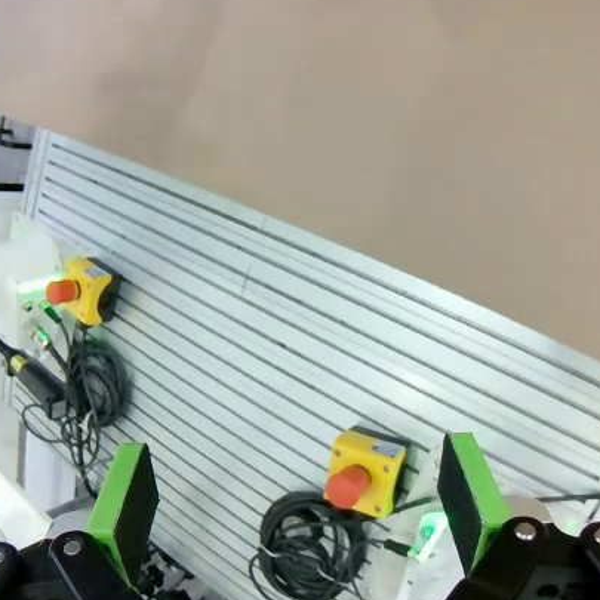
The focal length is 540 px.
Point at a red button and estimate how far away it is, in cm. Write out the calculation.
Location: (345, 486)
Opposite edges: (331, 502), (365, 468)
Apparent size = √((365 - 331)² + (502 - 468)²) = 48 px
Physical size ≈ 5.0 cm
Distance from the camera = focal length · physical size / apparent size = 540 · 5.0 / 48 = 56.2 cm
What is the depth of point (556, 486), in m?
0.50
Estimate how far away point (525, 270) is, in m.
0.37
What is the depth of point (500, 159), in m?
0.37
